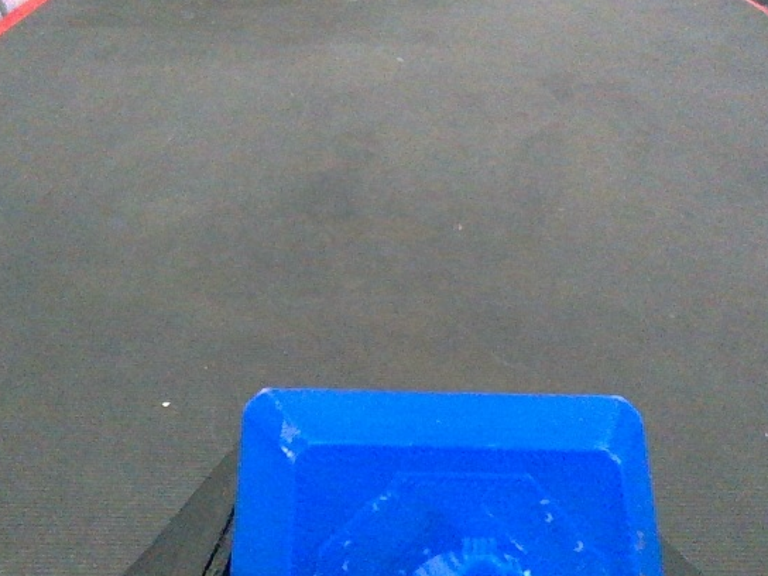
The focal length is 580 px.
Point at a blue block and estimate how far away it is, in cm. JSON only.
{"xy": [401, 511], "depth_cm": 6.2}
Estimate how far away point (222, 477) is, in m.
0.079
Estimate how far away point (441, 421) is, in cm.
6.5
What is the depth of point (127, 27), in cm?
93.1
